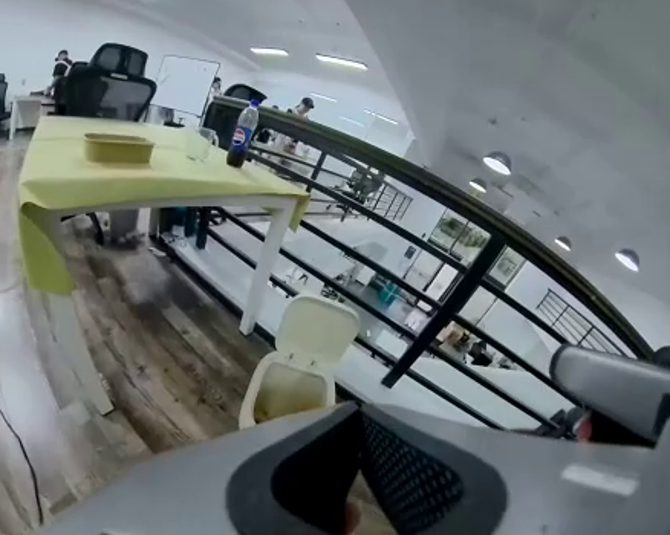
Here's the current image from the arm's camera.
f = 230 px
The 3D distance between the point at (464,415) and the point at (312,135) comes to 1.60 meters.
Along the camera's viewing axis, the point at (312,135) is 0.91 meters out.
Of the point at (554,271) and the point at (184,239), the more distant from the viewpoint is the point at (184,239).
The distance between the lens and the point at (224,283) is 1.24 meters.
The actual distance between the point at (224,283) and the point at (439,109) is close to 4.26 meters.
The depth of the point at (464,415) is 1.02 meters.
